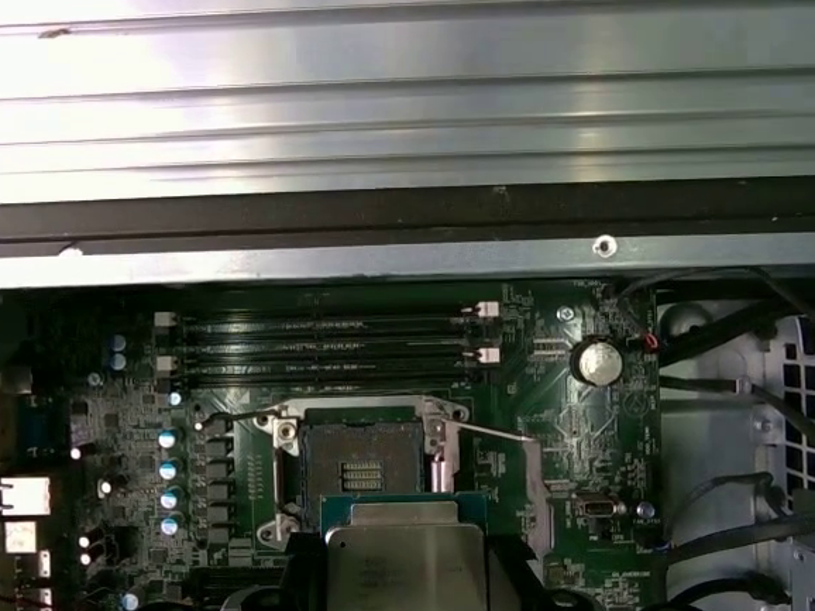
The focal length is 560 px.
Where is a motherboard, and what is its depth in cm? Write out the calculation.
Pixel: (199, 418)
Edge pixels: (29, 468), (659, 444)
Span in pixels = sqrt((659 - 29)**2 + (468 - 444)**2) = 630 px
Physical span ~ 29.5 cm
Depth = focal length * physical span / span in pixels = 560 * 29.5 / 630 = 26.2 cm
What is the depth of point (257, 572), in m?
0.268
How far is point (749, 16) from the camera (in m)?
0.286
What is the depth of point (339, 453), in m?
0.265
